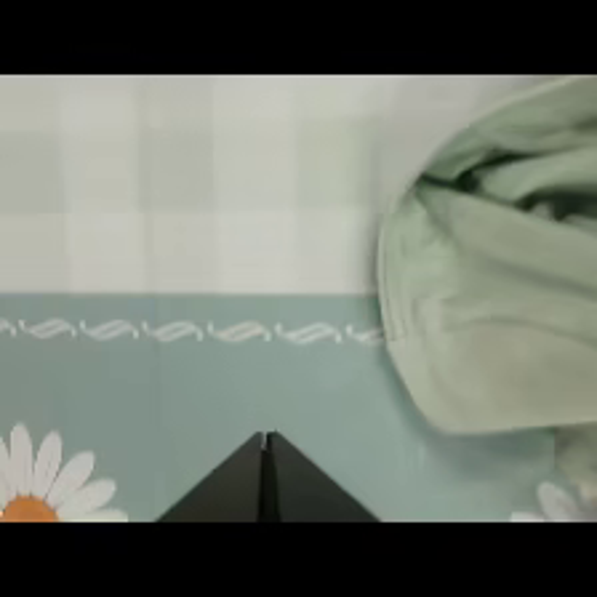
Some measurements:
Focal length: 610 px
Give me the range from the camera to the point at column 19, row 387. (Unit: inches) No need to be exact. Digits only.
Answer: 14
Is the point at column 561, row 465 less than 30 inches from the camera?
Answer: yes
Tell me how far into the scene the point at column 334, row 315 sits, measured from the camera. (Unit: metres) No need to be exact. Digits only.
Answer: 0.31
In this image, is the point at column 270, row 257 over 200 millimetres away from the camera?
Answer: yes
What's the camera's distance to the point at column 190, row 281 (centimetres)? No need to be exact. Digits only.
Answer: 32
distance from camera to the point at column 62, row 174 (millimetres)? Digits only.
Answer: 325
